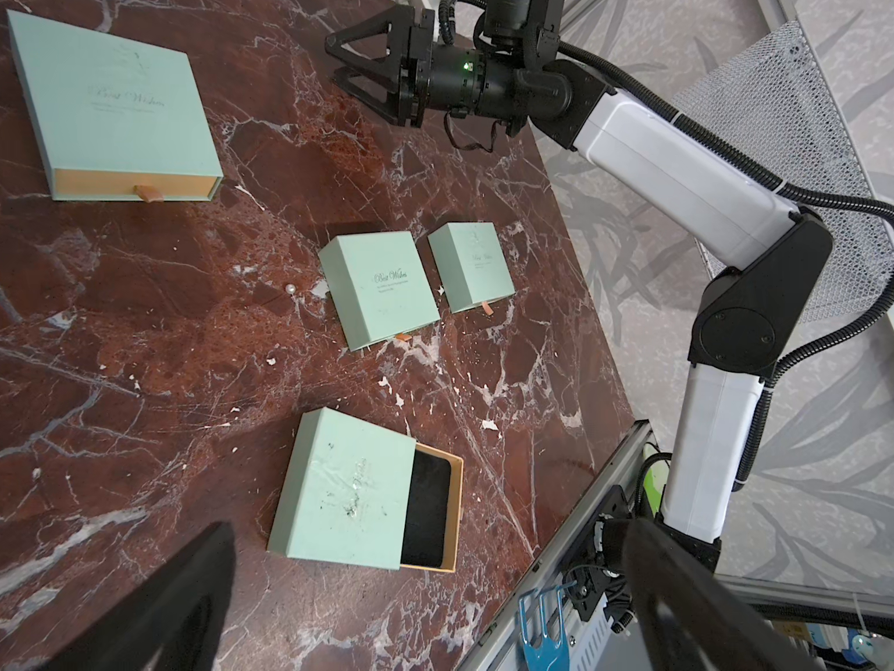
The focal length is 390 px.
Input: Which way should I jog the tool to line it up with the closed box at (x=380, y=291), left or right?
[1] right [2] left
Output: 2
